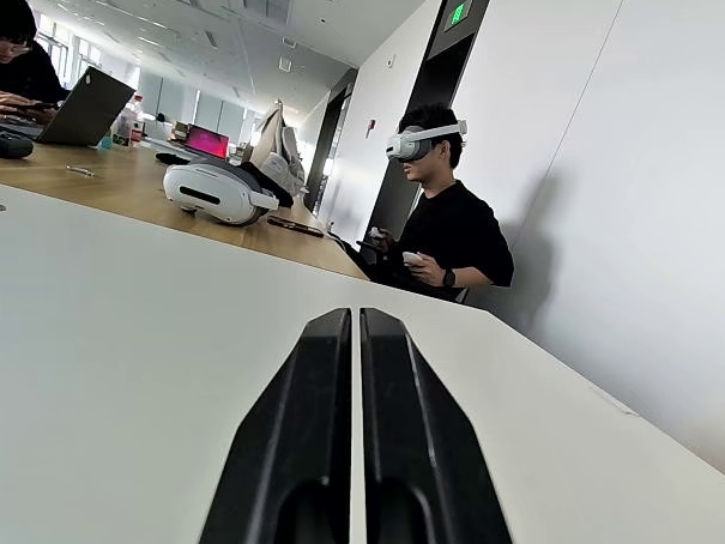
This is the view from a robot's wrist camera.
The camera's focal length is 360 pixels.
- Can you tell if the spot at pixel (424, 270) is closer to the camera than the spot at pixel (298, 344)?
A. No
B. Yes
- A. No
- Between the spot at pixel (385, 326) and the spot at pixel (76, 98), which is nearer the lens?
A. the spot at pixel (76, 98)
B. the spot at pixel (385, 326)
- B. the spot at pixel (385, 326)
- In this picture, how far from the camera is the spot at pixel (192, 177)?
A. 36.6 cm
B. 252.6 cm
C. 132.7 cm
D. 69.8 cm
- D. 69.8 cm
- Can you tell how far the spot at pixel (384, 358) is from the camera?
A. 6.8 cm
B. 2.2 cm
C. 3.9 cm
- A. 6.8 cm
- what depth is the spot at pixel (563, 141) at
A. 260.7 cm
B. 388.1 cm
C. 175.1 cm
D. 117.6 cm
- D. 117.6 cm
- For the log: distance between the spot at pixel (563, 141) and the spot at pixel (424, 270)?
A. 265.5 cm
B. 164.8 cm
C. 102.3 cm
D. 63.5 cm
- D. 63.5 cm
